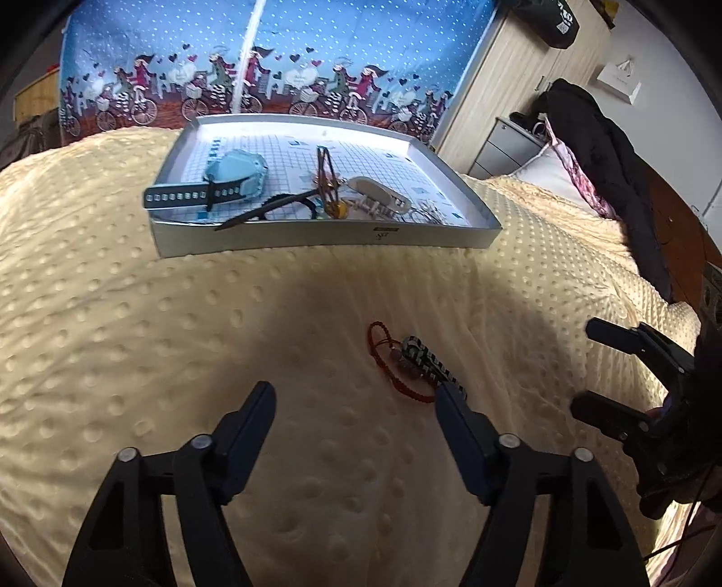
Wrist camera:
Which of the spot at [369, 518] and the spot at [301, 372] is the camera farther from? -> The spot at [301, 372].
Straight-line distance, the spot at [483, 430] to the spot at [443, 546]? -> ~77 millimeters.
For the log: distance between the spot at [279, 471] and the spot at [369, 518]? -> ~48 millimeters.
